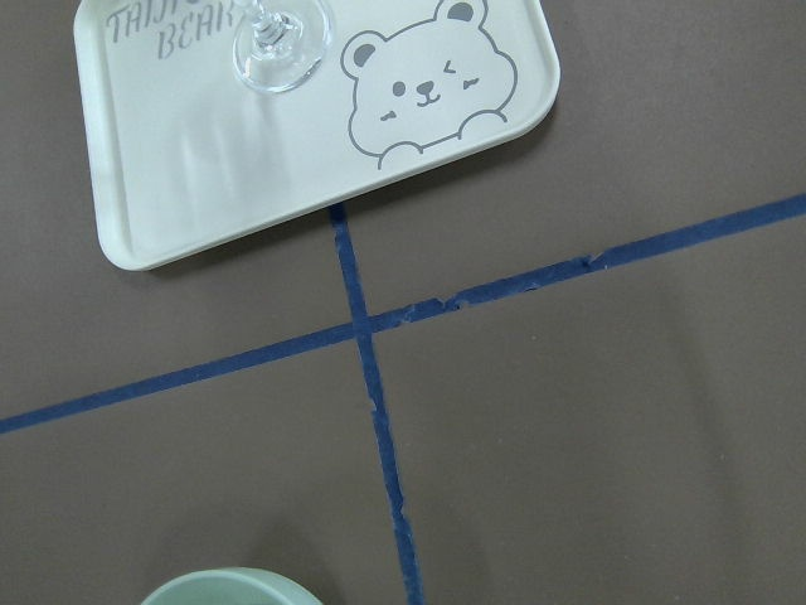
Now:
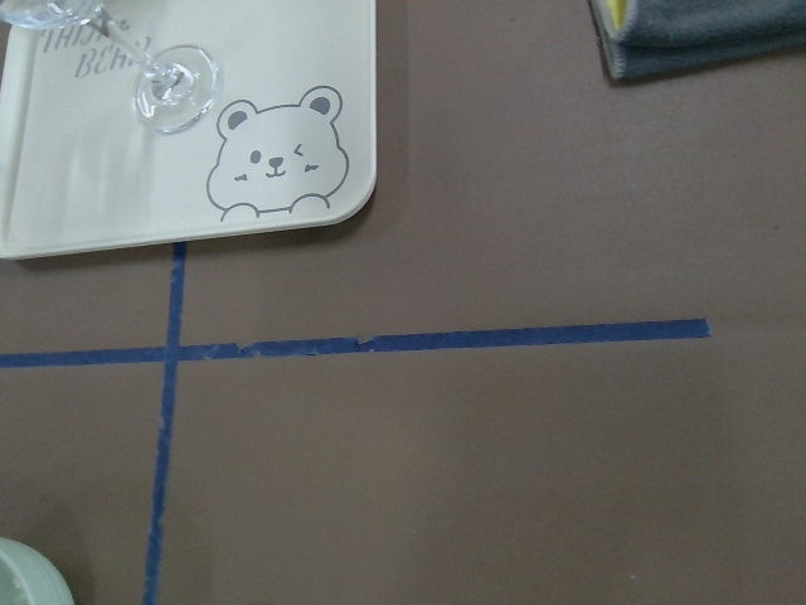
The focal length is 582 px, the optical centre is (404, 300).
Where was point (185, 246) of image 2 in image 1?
[343, 207]
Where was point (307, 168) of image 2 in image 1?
[466, 84]
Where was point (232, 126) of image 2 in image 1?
[360, 63]
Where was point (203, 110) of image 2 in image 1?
[321, 54]
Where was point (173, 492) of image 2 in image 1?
[408, 477]
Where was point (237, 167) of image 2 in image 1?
[380, 105]
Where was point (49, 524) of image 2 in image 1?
[271, 545]
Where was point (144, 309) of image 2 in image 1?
[314, 287]
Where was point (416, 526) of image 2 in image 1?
[721, 450]
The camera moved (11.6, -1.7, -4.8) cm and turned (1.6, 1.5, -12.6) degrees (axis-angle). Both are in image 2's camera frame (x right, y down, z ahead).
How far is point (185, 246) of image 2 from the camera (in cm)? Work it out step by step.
Same point in image 1: (343, 207)
Lens distortion: small
Corrected for the turn = (343, 207) rotated by (-1.6, -1.5, 12.6) degrees = (348, 211)
Parallax in x = 348 - 185 = 163 px
Pixels from centre = 348 - 404 = -56 px
Depth = (focal length * move right - pixels from centre * move ahead) / parallax = (582 * 11.6 - (-56) * (-4.8)) / 163 = (6751.2 - 268.8) / 163 = 6482.4 / 163 = 39.8 cm
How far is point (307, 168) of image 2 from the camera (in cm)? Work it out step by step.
Same point in image 1: (466, 84)
Lens distortion: small
Corrected for the turn = (466, 84) rotated by (-1.6, -1.5, 12.6) degrees = (493, 120)
Parallax in x = 493 - 307 = 186 px
Pixels from centre = 493 - 404 = 89 px
Depth = (focal length * move right - pixels from centre * move ahead) / parallax = (582 * 11.6 - 89 * (-4.8)) / 186 = (6751.2 - (-427.2)) / 186 = 7178.4 / 186 = 38.6 cm
